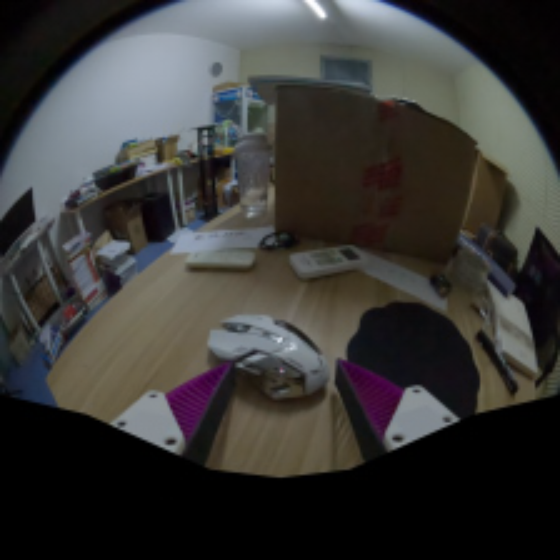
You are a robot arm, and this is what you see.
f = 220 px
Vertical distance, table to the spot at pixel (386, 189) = 13.2 cm
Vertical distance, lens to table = 20.0 cm
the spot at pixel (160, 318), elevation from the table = 0.0 cm
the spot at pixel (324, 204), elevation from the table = 8.1 cm
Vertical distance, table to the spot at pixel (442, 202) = 13.9 cm
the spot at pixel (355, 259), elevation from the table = 1.8 cm
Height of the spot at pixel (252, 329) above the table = 4.6 cm
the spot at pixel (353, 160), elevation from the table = 17.4 cm
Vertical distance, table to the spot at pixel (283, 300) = 0.0 cm
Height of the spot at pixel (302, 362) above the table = 4.5 cm
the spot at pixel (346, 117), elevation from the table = 25.6 cm
